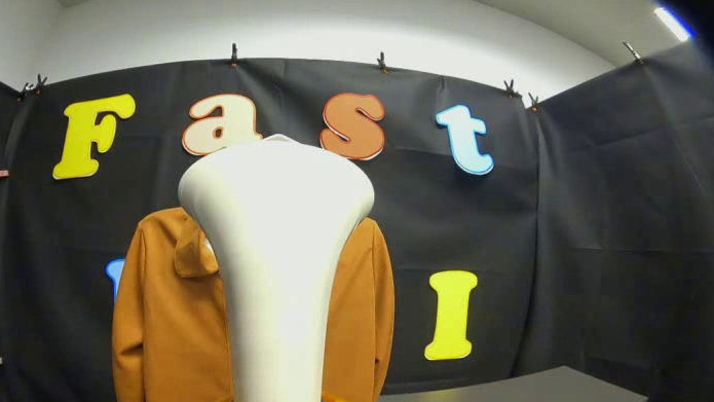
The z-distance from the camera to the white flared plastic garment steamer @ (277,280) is 0.113 m.
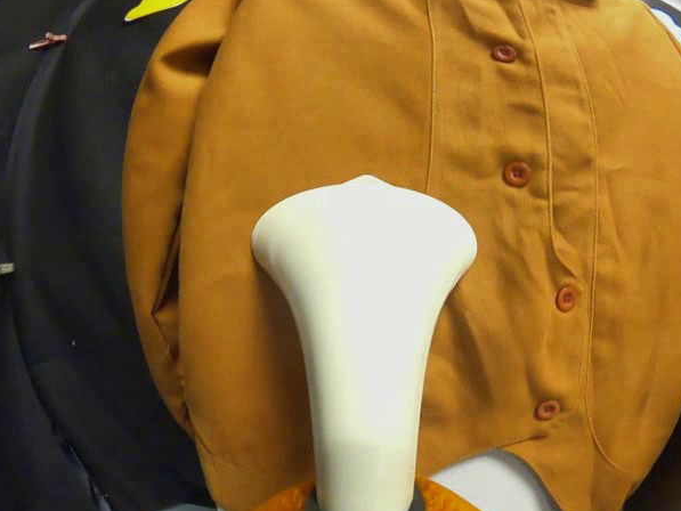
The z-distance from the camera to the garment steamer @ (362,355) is 0.117 m.
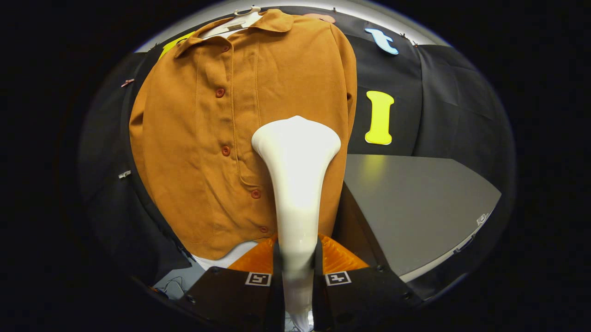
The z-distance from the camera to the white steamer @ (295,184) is 0.124 m.
